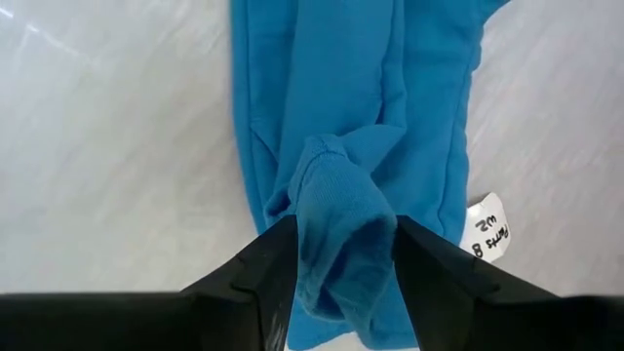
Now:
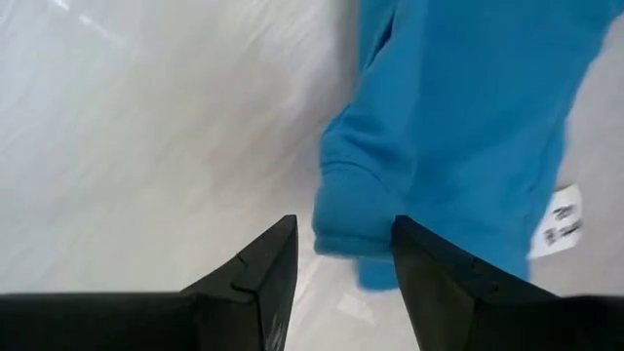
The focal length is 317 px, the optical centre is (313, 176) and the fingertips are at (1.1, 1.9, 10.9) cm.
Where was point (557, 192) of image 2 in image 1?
[475, 204]
